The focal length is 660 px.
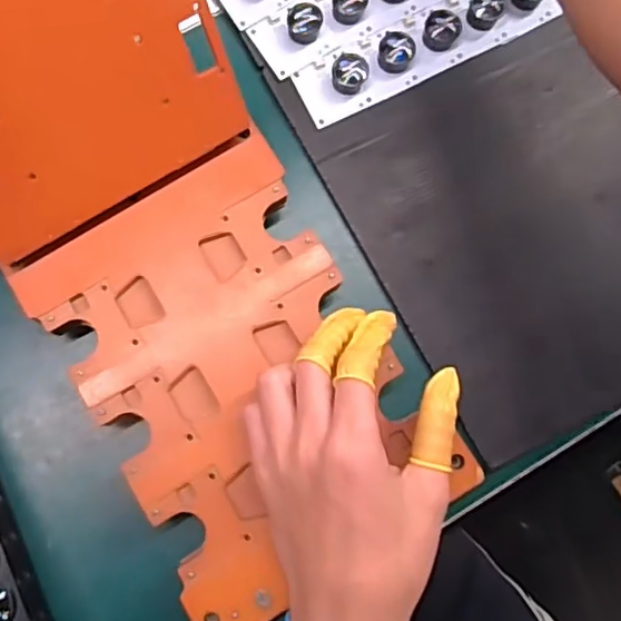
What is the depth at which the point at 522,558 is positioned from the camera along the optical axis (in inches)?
35.76

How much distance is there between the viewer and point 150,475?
348mm

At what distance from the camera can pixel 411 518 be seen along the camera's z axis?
0.317 meters

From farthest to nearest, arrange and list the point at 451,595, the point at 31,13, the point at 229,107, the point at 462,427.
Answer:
1. the point at 451,595
2. the point at 462,427
3. the point at 229,107
4. the point at 31,13

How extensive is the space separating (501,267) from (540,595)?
0.622 m

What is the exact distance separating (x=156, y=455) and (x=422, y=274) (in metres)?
0.195

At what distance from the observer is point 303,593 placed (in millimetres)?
326

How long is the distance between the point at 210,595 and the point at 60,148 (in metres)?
0.243

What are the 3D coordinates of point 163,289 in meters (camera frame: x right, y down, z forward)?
(-0.085, -0.012, 0.366)

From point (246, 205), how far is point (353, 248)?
76 mm

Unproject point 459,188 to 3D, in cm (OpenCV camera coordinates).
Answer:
(9.2, -7.9, 43.4)

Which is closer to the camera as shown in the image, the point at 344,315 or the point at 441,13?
the point at 344,315

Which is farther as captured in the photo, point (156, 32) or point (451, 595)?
point (451, 595)

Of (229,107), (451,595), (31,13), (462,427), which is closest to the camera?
(31,13)

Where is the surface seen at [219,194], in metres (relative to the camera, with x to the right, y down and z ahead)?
(-0.054, -0.068, 0.376)

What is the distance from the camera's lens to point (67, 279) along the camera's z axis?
35.8cm

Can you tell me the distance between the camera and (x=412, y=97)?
43.3 centimetres

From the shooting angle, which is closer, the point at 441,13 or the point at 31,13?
the point at 31,13

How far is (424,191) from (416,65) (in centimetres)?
8.4

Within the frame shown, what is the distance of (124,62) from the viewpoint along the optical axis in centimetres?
31.7

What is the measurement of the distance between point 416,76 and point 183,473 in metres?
0.286

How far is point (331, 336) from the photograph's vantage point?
0.345 meters

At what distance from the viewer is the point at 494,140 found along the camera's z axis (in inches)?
17.29
